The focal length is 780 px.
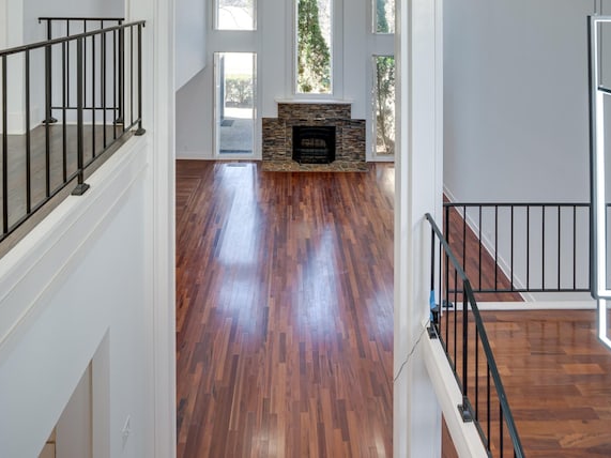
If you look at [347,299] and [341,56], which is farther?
[341,56]

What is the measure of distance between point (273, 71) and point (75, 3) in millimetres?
9289

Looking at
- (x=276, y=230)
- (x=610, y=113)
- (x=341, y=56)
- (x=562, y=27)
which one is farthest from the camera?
(x=341, y=56)

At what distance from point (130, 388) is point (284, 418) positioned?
2117 millimetres

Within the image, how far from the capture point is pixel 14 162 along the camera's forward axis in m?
4.30

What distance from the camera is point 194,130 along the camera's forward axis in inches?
681

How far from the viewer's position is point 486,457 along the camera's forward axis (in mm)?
3517

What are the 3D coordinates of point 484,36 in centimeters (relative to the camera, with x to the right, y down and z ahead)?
(257, -276, 1127)

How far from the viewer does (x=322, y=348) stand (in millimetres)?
8070

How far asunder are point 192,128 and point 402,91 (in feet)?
42.0

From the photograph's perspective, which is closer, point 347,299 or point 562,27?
point 562,27

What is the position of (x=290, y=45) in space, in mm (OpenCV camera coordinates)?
(-321, -3933, 16798)

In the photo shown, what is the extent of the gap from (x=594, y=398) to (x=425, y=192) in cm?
157

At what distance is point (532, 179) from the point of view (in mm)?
8819

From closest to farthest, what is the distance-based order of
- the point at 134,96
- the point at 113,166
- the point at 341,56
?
the point at 113,166, the point at 134,96, the point at 341,56

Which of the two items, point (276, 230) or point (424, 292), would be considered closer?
point (424, 292)

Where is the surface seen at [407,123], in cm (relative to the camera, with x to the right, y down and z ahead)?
(64, -66, 494)

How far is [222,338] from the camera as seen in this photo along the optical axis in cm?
825

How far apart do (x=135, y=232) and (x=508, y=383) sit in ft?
8.06

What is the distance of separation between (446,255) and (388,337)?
13.5ft

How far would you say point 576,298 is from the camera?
7.50 metres

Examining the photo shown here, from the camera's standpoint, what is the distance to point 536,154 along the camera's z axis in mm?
8632

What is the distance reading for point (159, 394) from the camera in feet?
17.4
